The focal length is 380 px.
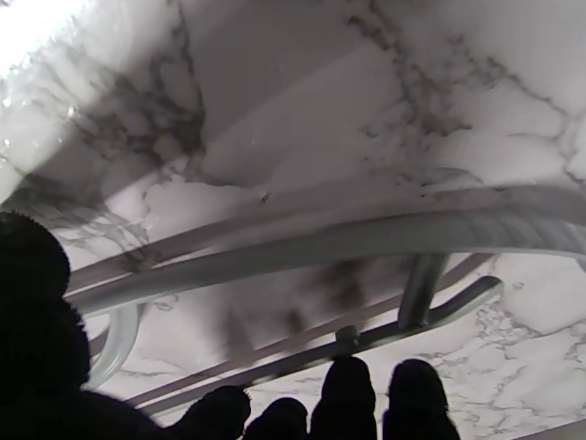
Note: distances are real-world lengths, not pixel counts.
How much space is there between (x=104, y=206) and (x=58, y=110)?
0.100ft

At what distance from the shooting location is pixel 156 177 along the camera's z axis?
105mm

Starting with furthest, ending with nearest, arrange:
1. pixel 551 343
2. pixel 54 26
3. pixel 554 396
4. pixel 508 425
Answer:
pixel 508 425 > pixel 554 396 > pixel 551 343 > pixel 54 26

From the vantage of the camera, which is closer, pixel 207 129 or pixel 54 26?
pixel 54 26

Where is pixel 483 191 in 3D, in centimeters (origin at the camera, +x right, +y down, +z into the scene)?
(6.4, -0.9, 14.0)

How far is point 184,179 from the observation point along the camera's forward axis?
0.107m

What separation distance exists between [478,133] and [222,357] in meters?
0.138

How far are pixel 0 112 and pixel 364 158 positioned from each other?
0.316 ft

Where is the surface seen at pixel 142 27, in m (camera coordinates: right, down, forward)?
(-0.032, -0.041, 0.080)

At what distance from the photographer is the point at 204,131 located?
99 mm

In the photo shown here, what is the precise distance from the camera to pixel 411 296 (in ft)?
0.512

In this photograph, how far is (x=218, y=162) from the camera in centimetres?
10.7

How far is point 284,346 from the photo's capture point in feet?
0.579

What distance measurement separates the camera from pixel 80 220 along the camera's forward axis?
0.107 meters

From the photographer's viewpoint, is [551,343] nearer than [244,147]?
No

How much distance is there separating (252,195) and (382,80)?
46 mm

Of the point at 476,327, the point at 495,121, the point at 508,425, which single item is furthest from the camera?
the point at 508,425

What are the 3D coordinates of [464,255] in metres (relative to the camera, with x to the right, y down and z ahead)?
(0.067, 0.014, 0.161)

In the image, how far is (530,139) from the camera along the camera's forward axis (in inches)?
5.10

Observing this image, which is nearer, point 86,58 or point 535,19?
point 86,58

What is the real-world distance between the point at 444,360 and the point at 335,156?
176 millimetres

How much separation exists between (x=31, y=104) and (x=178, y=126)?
3.4 cm

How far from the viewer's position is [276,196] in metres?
0.120
